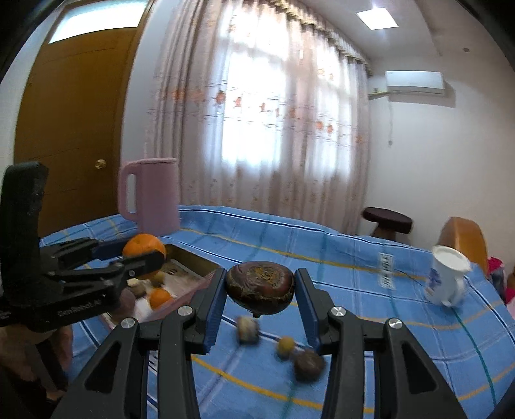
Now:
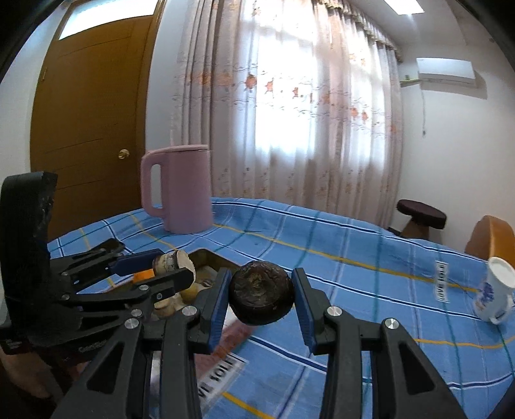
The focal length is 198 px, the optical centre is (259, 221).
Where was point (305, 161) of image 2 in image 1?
[270, 173]
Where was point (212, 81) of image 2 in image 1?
[185, 97]
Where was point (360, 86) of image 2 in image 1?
[327, 100]
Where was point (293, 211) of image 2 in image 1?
[248, 216]
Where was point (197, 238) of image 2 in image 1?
[165, 238]
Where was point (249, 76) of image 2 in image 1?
[219, 92]
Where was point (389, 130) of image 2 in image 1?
[355, 141]
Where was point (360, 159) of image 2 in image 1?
[325, 170]
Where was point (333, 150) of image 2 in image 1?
[298, 162]
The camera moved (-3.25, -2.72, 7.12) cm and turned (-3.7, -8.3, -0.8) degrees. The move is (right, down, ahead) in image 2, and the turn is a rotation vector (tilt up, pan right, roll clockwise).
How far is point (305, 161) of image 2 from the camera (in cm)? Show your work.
Same point in image 1: (270, 173)
Lens distortion: small
Without the rotation = (270, 173) rotated by (3.7, 8.3, 0.8) degrees = (300, 159)
Disparity in x = 300 - 305 = -5 px, too small to triangulate
Estimated depth ~ 134.4 cm
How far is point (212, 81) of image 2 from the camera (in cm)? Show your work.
Same point in image 1: (185, 97)
Lens distortion: too large to triangulate
Estimated depth ~ 88.6 cm
